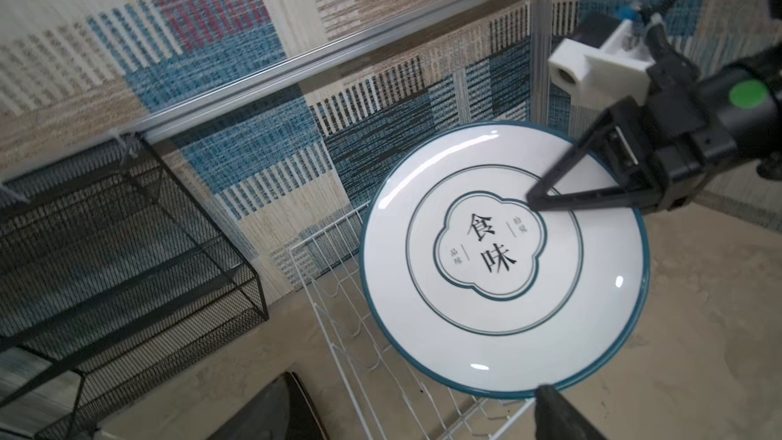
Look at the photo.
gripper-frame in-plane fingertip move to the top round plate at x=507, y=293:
right 7.2 cm; down 4.5 cm
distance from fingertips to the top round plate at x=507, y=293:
14.0 cm
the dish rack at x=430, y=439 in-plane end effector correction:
right 3.1 cm; down 31.9 cm
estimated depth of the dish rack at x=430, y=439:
39.5 cm
